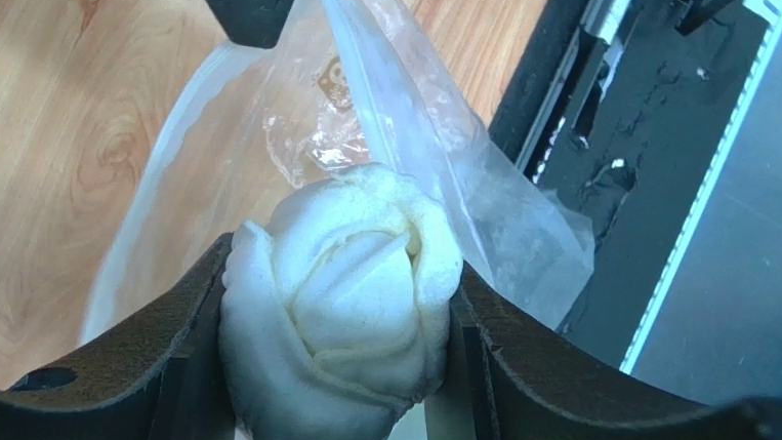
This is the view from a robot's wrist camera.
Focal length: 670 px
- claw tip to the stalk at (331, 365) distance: 4.6 centimetres
